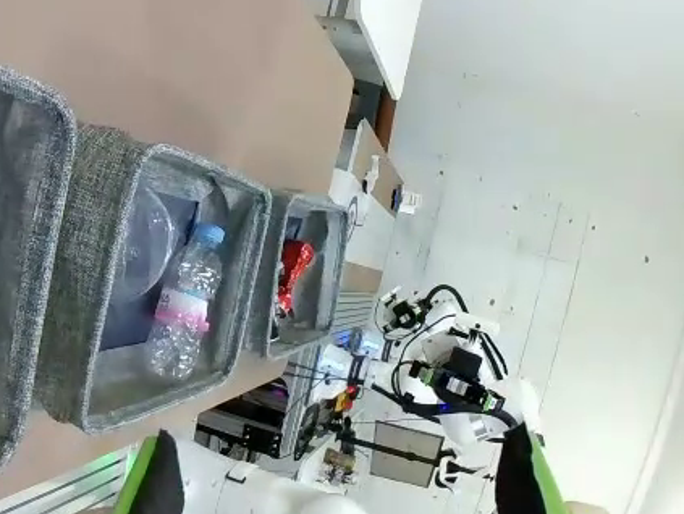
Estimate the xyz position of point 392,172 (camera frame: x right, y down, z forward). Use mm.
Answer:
(232, -391, 2678)

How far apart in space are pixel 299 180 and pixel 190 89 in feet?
1.306

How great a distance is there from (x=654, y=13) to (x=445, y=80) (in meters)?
1.709

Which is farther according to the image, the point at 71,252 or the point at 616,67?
the point at 616,67

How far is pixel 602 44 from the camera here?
2856mm

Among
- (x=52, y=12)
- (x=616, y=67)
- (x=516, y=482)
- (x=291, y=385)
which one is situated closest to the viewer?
(x=516, y=482)

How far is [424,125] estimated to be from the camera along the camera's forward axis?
153.24 inches

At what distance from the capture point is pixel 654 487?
3.220 m

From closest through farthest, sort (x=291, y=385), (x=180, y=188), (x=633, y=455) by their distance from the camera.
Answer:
(x=180, y=188)
(x=291, y=385)
(x=633, y=455)

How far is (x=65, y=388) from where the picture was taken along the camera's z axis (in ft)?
1.229

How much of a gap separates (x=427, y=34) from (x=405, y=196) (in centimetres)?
119.5

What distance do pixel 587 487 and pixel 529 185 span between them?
203.7 cm

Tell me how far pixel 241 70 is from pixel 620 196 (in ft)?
11.397

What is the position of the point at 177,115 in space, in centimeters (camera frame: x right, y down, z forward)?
(-16.2, -14.2, 55.5)

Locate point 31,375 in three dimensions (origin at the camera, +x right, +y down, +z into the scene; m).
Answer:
(-0.181, 0.068, 0.304)

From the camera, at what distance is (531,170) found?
3697 millimetres

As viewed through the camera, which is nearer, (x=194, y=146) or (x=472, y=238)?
(x=194, y=146)

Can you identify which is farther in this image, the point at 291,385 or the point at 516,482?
the point at 291,385

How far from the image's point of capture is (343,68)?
1046 millimetres

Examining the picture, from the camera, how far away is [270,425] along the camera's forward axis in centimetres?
207.0

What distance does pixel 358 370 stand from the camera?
2.126 meters

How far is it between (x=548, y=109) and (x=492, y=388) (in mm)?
3219

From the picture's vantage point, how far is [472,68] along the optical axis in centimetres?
378.8
